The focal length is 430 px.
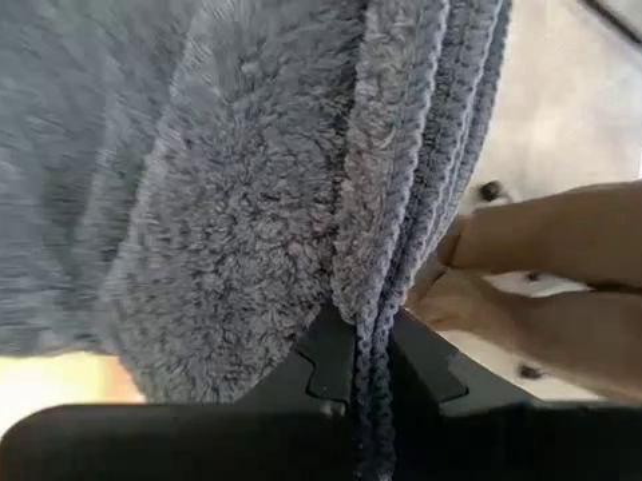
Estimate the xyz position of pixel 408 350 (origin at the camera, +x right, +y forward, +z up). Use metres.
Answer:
(0.015, 0.074, -0.019)

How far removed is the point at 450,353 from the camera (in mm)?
74

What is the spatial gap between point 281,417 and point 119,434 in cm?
1.3

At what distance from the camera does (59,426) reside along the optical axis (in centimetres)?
3.5

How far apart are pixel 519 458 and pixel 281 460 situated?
0.021 m

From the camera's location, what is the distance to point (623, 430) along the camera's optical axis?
0.115 ft

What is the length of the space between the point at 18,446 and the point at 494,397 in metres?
0.054

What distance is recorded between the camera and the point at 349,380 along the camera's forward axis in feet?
0.214

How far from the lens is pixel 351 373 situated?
0.067m

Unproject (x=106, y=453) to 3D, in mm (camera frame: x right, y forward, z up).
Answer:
(-18, 36, -18)

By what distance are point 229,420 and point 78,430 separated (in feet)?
0.041

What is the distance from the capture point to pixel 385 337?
0.082 m

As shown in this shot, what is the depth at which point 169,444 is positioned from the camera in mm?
35

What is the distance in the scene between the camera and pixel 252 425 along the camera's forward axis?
0.114 feet

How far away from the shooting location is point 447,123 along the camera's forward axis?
9.2 cm

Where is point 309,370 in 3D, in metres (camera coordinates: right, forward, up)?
(-0.002, 0.067, -0.020)

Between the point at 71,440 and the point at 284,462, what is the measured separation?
0.057 feet

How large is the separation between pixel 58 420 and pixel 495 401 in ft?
0.165
